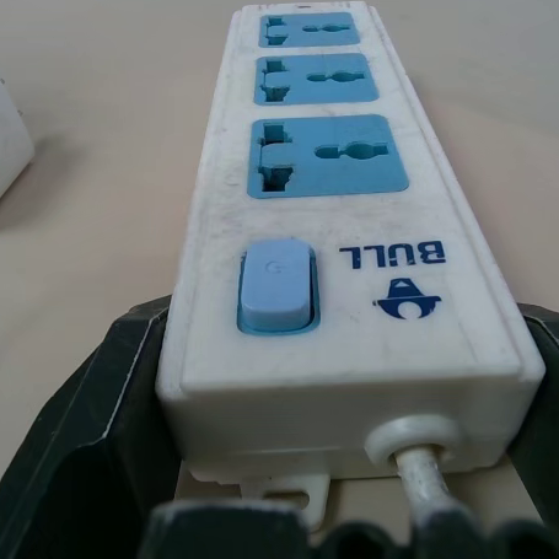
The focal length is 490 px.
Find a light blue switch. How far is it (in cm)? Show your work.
Location: (278, 264)
Endpoints: (241, 285), (311, 284)
Size in pixels = sqrt((311 - 241)^2 + (285 - 284)^2) = 70 px
True size ≈ 1.1 cm
Distance = focal length * true size / size in pixels = 490 * 1.1 / 70 = 7.7 cm
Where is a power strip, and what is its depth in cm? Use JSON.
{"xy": [345, 326], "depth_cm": 7.1}
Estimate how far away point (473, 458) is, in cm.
8.0
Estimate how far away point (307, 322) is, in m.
0.072
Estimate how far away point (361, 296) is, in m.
0.075
